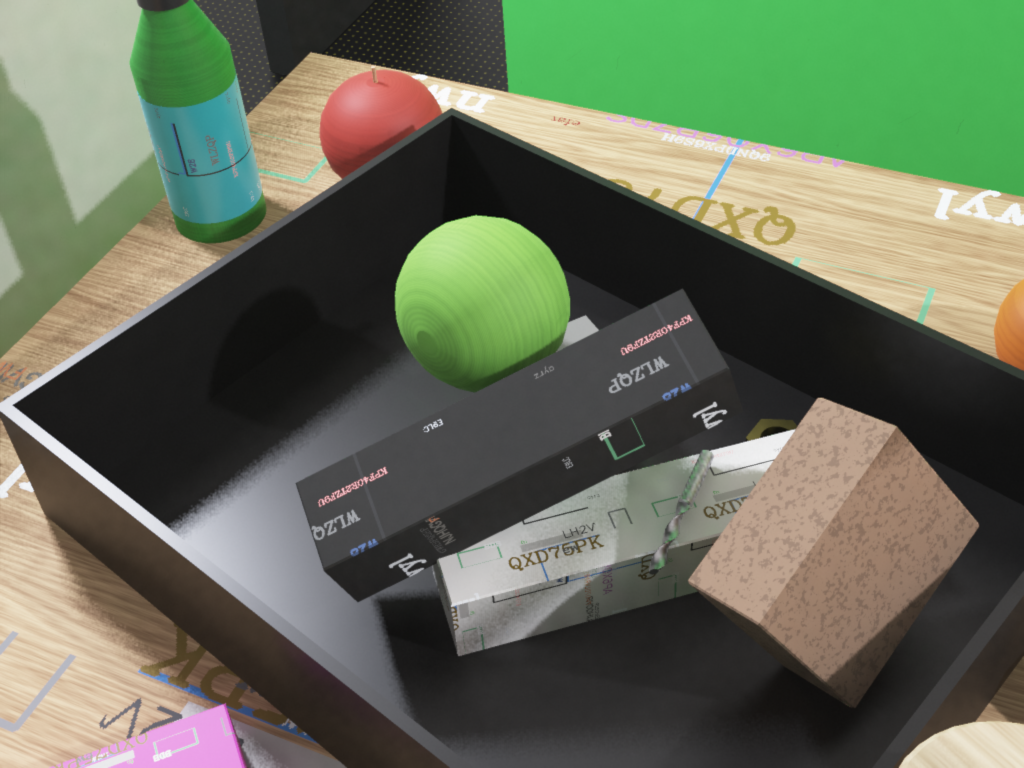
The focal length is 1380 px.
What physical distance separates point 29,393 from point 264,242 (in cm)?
14.1

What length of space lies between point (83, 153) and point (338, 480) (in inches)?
19.58

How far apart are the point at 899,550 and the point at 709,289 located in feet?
0.673

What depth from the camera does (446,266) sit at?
59.6 cm

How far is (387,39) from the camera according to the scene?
229.4 cm

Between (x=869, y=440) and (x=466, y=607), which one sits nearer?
(x=869, y=440)

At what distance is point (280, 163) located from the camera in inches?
34.51

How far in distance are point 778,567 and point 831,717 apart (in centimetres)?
8.9

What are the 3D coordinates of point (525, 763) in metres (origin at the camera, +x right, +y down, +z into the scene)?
(0.005, 0.154, 0.560)

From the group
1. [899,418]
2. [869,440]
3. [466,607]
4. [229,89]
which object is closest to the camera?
[869,440]

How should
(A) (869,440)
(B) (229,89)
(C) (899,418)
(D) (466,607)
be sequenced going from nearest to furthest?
1. (A) (869,440)
2. (D) (466,607)
3. (C) (899,418)
4. (B) (229,89)

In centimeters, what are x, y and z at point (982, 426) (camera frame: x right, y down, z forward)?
(21.4, 1.9, 63.0)

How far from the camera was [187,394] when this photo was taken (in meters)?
0.708

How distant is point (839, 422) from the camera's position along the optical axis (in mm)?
541

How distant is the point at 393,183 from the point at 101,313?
18.3 cm

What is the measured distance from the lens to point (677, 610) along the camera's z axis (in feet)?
2.000

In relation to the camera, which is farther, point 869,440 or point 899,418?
point 899,418

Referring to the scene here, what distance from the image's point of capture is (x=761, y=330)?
0.696 meters

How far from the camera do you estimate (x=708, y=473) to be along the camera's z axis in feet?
2.022

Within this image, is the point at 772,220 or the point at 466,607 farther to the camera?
the point at 772,220

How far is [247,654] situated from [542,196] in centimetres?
30.9

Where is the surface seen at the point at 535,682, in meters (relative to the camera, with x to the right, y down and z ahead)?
(0.010, 0.127, 0.587)

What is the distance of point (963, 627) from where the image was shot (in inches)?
23.41
